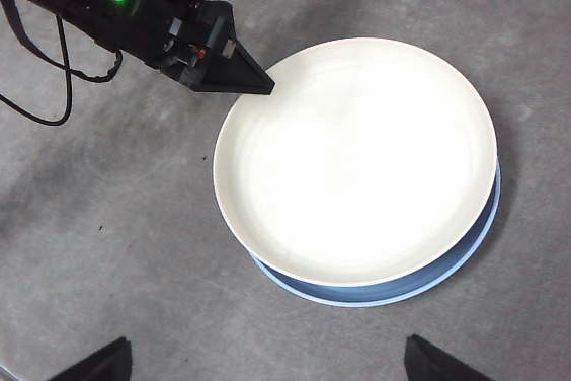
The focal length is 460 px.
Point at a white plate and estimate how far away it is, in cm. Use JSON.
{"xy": [353, 174], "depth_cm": 36.8}
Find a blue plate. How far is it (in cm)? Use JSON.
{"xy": [398, 289], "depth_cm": 31.8}
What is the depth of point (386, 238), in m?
0.341
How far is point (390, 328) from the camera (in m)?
0.326
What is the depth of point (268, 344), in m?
0.348
